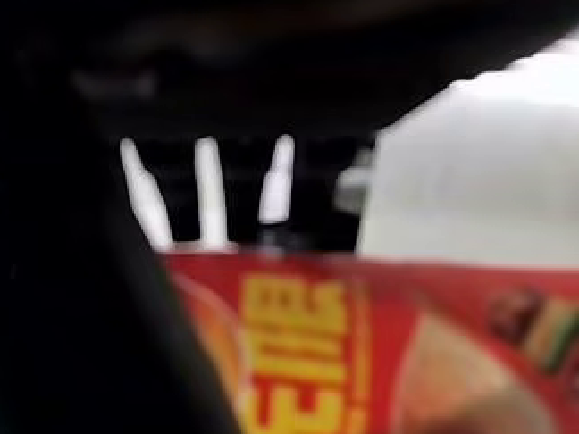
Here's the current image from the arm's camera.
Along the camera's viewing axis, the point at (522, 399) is 4.7 inches out.
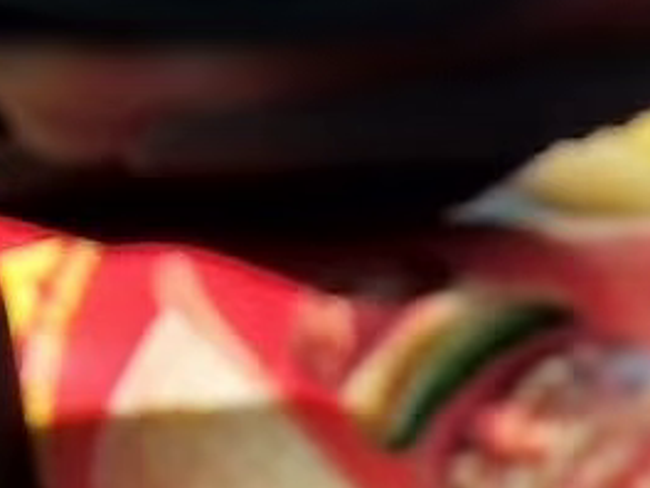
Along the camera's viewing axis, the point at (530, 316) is 2.9 inches out.
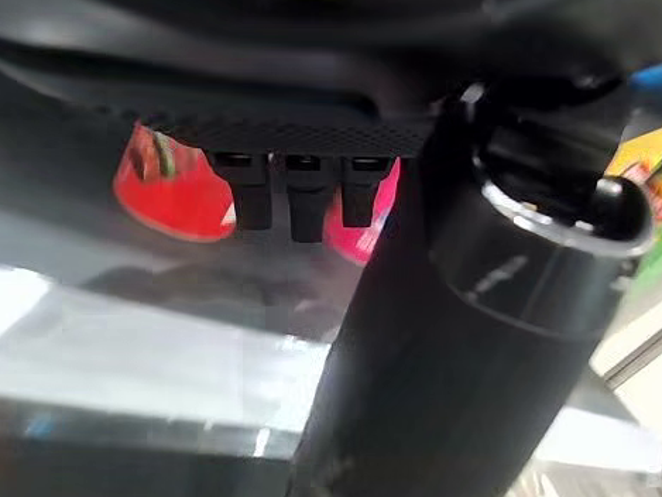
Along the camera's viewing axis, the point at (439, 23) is 1.9 inches out.
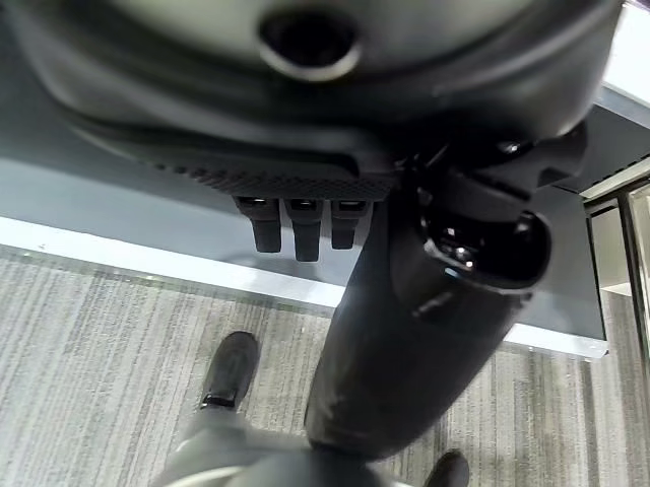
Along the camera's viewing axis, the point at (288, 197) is 3.2 inches out.
